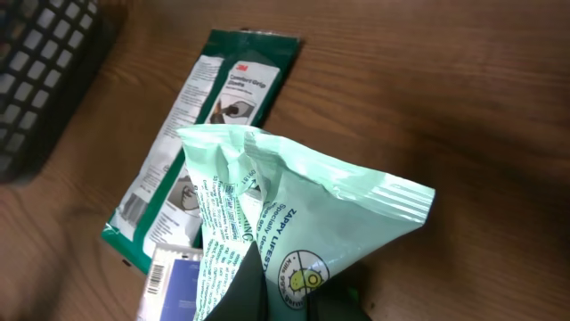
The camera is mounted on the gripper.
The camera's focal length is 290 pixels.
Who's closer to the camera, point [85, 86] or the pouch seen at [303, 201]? pouch seen at [303, 201]
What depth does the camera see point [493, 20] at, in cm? 25
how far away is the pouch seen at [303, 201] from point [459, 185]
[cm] 19
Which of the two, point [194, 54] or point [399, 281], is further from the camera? point [194, 54]
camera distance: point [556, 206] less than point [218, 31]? yes
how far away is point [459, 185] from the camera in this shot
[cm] 22
